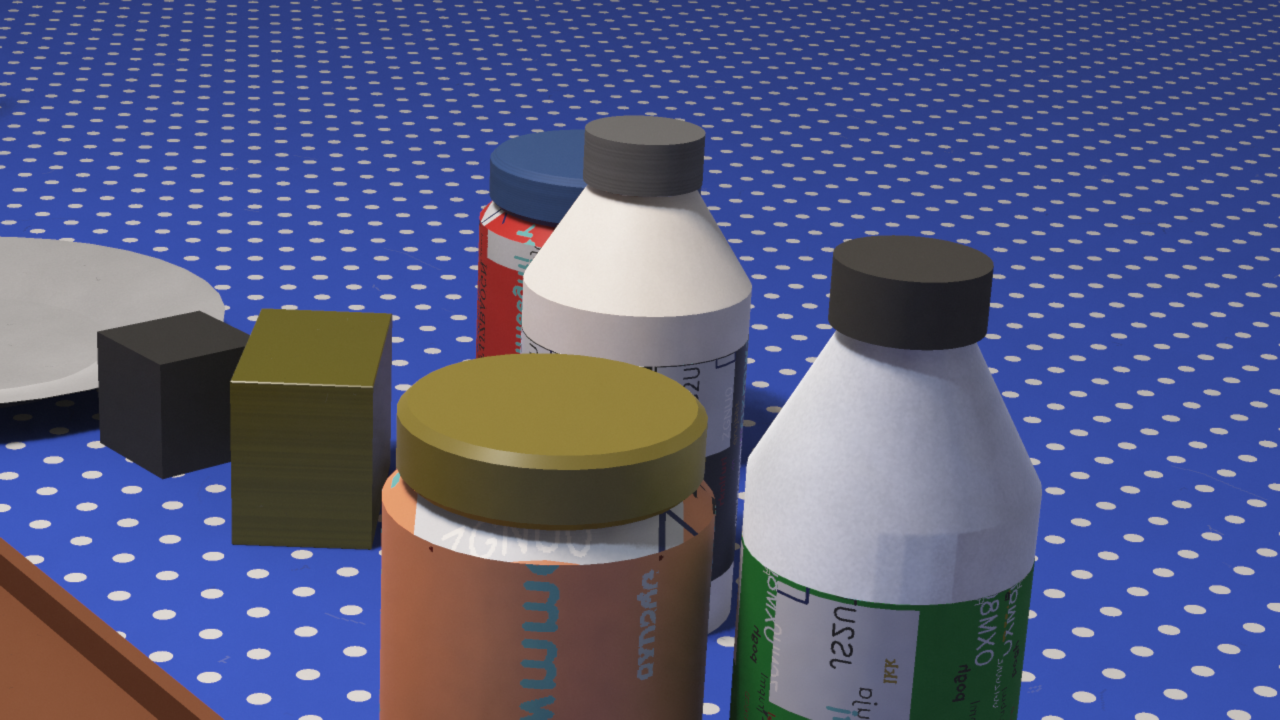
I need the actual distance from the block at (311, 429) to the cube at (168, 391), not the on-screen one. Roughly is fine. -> I get 7 cm.
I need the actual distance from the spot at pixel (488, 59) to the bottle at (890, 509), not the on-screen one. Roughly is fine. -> I get 85 cm.
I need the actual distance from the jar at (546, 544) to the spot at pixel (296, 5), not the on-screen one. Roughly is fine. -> I get 97 cm.
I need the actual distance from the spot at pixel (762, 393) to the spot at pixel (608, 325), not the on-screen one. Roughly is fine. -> I get 22 cm.
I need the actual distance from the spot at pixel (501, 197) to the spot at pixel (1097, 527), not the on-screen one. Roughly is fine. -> I get 20 cm.
